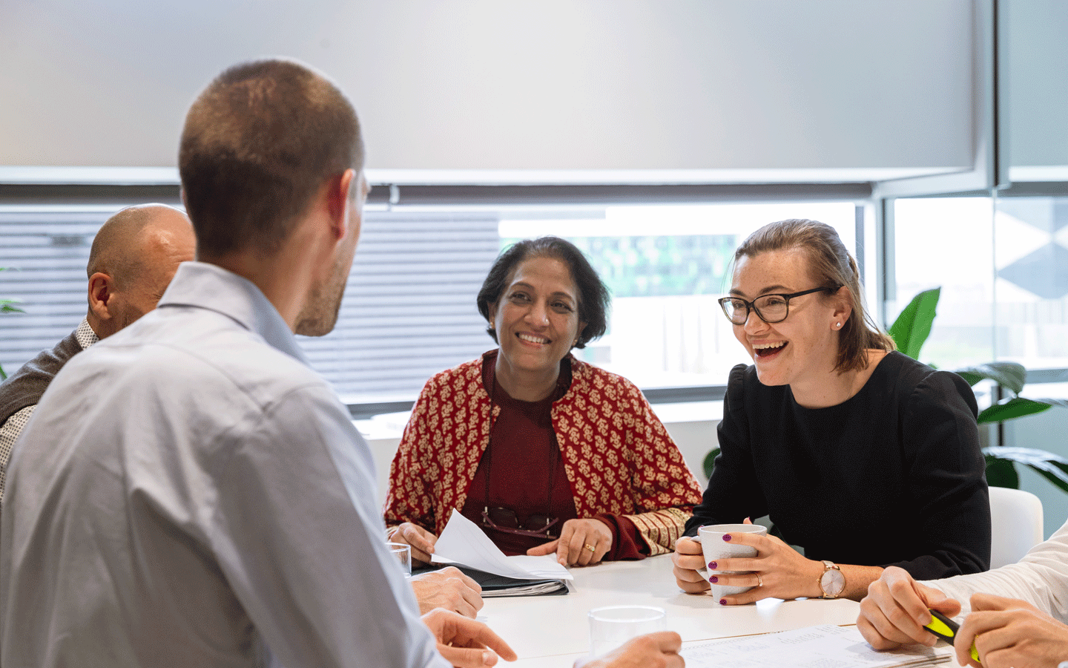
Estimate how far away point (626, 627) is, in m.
1.074
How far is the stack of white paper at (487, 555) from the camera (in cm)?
162.4
